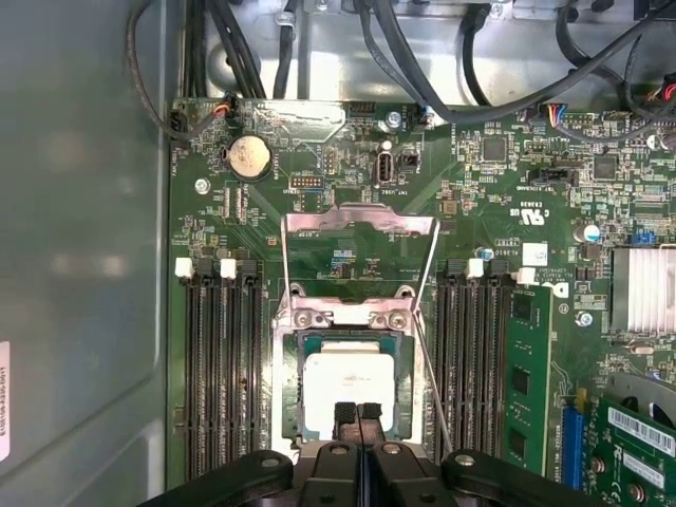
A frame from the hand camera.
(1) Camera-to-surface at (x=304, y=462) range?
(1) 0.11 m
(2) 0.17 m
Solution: (1)
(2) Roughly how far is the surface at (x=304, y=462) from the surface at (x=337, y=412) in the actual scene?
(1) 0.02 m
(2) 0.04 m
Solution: (2)
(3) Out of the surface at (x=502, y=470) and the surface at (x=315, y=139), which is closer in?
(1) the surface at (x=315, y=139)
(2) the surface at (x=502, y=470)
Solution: (2)
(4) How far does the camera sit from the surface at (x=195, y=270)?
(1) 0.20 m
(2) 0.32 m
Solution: (1)
